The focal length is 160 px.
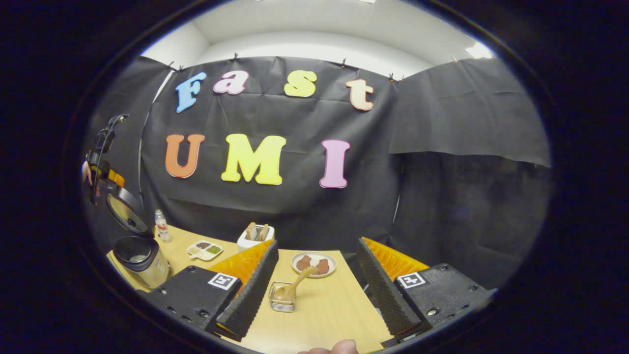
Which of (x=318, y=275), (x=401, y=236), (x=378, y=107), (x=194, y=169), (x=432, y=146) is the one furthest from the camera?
(x=378, y=107)

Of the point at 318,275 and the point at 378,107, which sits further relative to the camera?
the point at 378,107

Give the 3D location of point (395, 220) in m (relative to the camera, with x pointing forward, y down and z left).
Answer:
(0.946, 0.312, -0.538)

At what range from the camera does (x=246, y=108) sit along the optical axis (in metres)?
0.809

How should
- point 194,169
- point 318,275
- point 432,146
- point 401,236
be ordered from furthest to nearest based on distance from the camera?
point 401,236, point 194,169, point 432,146, point 318,275

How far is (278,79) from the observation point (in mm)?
819

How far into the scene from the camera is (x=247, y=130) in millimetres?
834

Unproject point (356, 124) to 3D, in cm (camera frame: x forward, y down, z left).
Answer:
(93.4, -40.4, -26.0)

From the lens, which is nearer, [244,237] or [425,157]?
[244,237]

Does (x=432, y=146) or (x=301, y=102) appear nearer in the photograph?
(x=432, y=146)

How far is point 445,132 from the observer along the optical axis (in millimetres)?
589

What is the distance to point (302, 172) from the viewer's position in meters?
0.898

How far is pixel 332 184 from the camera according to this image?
925mm

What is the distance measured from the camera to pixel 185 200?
2.433ft

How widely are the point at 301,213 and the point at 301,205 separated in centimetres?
5.1

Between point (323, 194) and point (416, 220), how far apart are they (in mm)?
591

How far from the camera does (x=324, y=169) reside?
0.912 meters

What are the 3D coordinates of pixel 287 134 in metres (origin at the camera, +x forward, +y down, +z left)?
(0.885, -0.302, 0.165)

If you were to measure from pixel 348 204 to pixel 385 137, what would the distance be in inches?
22.14

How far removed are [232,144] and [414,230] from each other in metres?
1.216

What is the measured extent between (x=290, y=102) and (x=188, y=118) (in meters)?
0.702

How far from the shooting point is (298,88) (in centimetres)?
85.5

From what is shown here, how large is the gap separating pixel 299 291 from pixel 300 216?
51.9 centimetres
